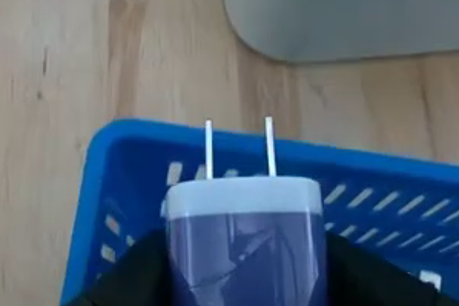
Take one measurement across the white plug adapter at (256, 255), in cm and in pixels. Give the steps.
Actual span ≈ 2.8 cm
Edges: (170, 262), (324, 250)
Span in the image = sqrt((324 - 170)^2 + (262 - 250)^2) = 154 px
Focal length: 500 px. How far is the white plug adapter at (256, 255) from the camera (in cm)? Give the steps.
Distance = focal length * actual span / span in the image = 500 * 2.8 / 154 = 9.1 cm
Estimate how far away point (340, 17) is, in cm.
15.5
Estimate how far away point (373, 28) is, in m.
0.165
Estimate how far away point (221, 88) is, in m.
0.185
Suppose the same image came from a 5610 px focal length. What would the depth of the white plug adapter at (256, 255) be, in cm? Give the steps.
Distance = focal length * actual span / span in the image = 5610 * 2.8 / 154 = 102.0 cm
